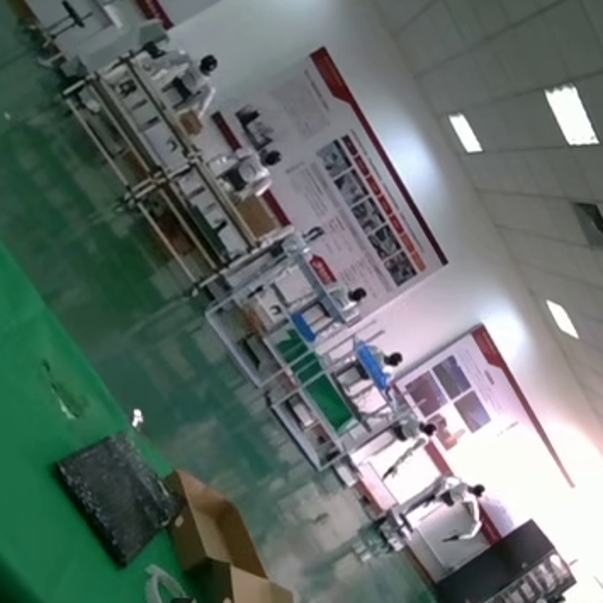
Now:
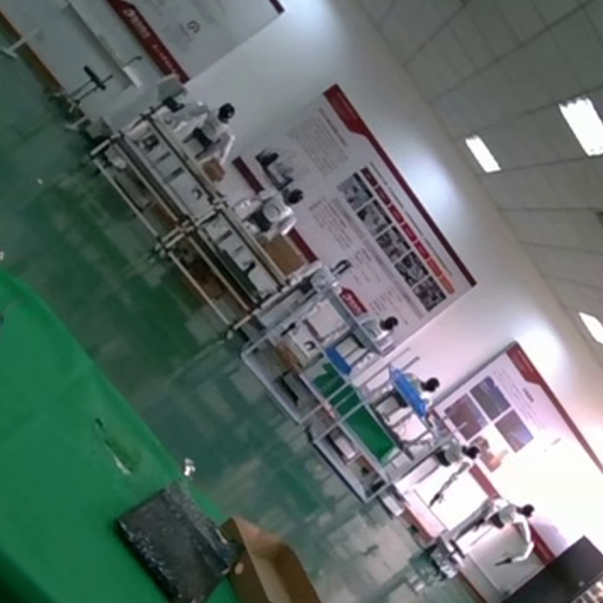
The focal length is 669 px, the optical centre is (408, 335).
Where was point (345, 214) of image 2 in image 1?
[322, 181]
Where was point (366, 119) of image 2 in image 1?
[351, 86]
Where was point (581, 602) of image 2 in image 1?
[523, 582]
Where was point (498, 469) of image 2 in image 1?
[453, 448]
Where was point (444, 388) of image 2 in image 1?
[406, 363]
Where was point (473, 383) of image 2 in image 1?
[435, 360]
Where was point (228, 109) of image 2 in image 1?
[210, 61]
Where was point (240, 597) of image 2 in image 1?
[177, 548]
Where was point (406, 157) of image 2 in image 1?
[389, 128]
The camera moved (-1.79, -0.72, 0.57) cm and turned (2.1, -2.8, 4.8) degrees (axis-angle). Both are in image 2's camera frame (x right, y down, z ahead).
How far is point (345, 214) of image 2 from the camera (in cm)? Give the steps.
Match in image 1: (322, 181)
Lens distortion: small
Without the rotation = (322, 181) rotated by (-2.1, 2.8, -4.8) degrees = (344, 214)
Disparity in x = 344 − 345 = -1 px, too small to triangulate
Depth ≈ 803.4 cm
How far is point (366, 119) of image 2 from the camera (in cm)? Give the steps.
Match in image 1: (351, 86)
Lens distortion: small
Without the rotation = (351, 86) rotated by (-2.1, 2.8, -4.8) degrees = (365, 119)
Disparity in x = 365 − 366 = -1 px, too small to triangulate
Depth ≈ 794.9 cm
